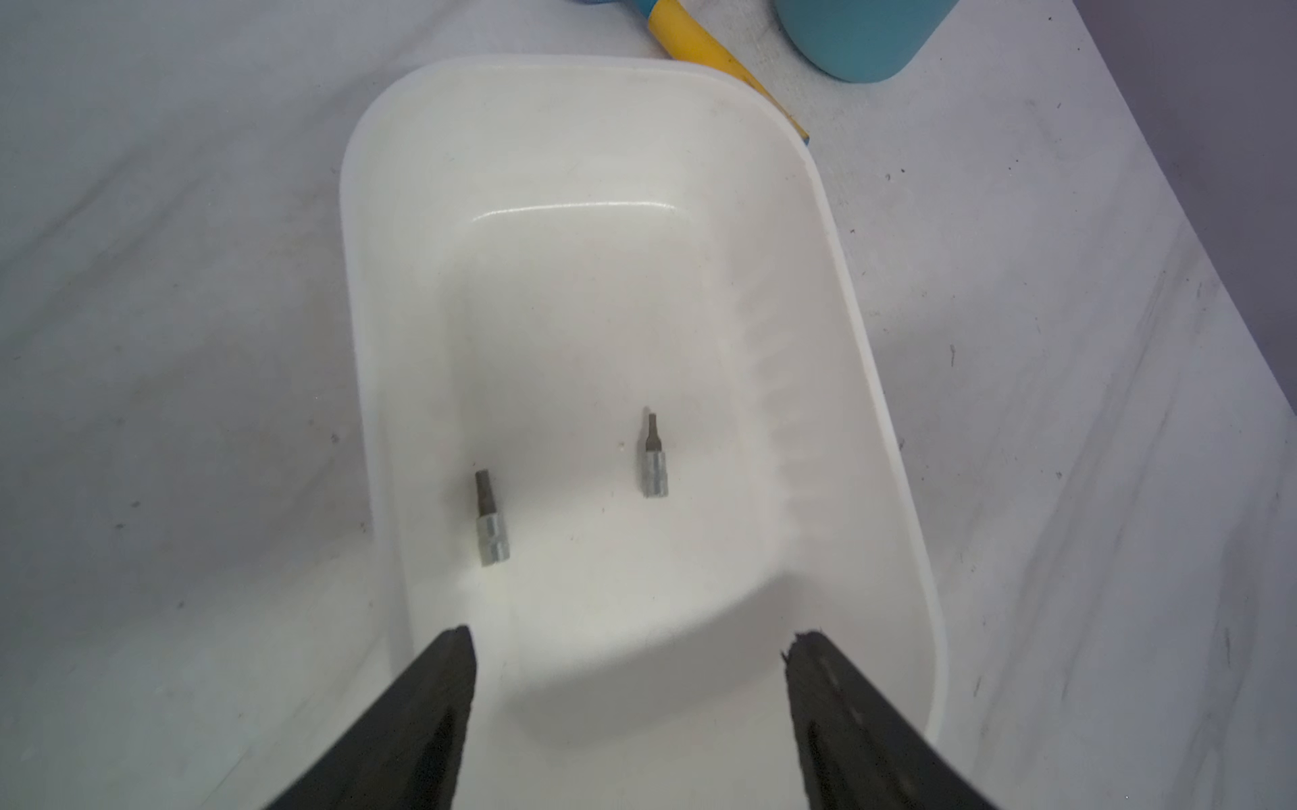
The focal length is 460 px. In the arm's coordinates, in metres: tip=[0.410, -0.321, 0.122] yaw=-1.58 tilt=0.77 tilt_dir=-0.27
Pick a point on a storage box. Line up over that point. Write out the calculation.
Storage box: at (562, 140)
Where the gripper would land: (583, 596)
Gap right in the picture ≈ -0.018 m
Gap up in the picture ≈ 0.166 m
Picture right, in the arm's axes = (cos(yaw), sin(yaw)) = (cos(-1.58), sin(-1.58)) = (-0.009, -1.000)
Picture up, in the arm's axes = (-sin(yaw), cos(yaw)) = (1.000, -0.009)
Move = gap right × picture right + gap up × picture up = -0.018 × (-0.009, -1.000) + 0.166 × (1.000, -0.009) = (0.166, 0.017) m
Target = tip + move = (0.410, -0.321) + (0.166, 0.017) = (0.576, -0.304) m
Distance to move = √(0.166² + 0.017²) = 0.167 m
Already lined up (within 0.02 m)? 0.167 ≥ 0.02, so no
